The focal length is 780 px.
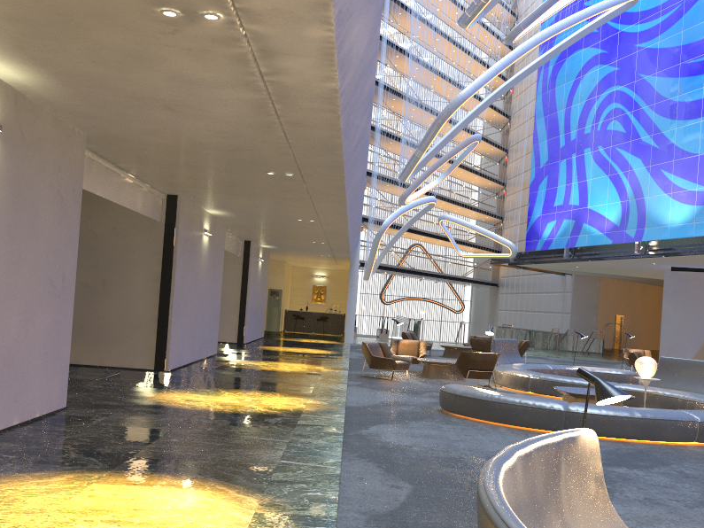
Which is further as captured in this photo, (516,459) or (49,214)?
(49,214)

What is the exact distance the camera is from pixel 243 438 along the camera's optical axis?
28.2 ft

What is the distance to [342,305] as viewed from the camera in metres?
42.9

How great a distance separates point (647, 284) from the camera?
1990 inches

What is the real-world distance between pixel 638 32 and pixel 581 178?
6.80m

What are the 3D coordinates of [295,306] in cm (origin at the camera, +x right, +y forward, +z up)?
(-309, 4289, -236)

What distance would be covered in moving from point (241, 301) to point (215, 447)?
59.9ft

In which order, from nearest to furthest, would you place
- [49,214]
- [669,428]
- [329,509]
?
[329,509]
[49,214]
[669,428]

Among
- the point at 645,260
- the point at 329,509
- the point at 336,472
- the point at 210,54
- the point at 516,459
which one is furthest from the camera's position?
the point at 645,260

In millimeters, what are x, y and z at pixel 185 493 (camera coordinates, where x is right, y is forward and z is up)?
(-1293, 6047, -1778)

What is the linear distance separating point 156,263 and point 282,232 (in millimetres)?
7300

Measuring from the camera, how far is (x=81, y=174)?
9.91m

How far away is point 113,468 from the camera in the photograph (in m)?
6.73

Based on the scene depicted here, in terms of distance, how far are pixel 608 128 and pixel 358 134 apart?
2742 centimetres

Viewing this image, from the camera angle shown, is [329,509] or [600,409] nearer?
[329,509]

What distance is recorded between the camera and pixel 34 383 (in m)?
8.78

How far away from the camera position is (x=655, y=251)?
29.5 metres

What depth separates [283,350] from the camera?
24.2m

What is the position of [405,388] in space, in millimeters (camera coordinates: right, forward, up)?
(1029, 15094, -2411)

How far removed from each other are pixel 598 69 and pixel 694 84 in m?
6.91

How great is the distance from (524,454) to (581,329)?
44182mm

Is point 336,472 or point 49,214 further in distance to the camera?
point 49,214

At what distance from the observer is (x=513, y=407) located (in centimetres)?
1070
